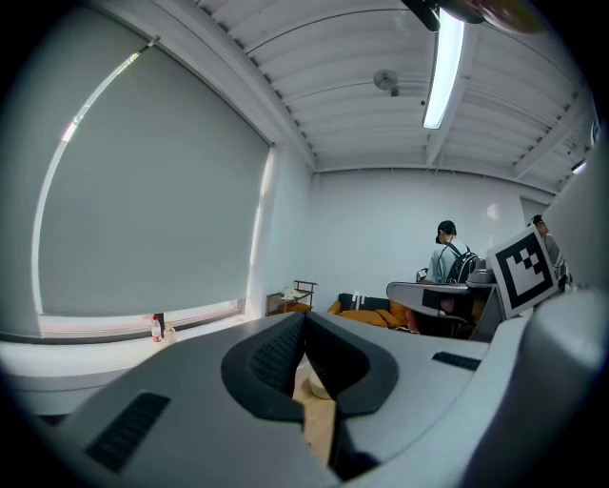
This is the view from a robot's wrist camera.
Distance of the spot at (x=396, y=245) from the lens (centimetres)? It's about 206.2 cm away.
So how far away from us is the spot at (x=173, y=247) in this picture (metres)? Roughly 0.858 m.
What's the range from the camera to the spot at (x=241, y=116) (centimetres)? Depth: 121.8 cm.
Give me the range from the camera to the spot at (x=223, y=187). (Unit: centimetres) 121.9 cm from the camera.
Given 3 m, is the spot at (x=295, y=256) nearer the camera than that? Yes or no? yes
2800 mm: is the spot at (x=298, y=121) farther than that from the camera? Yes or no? no
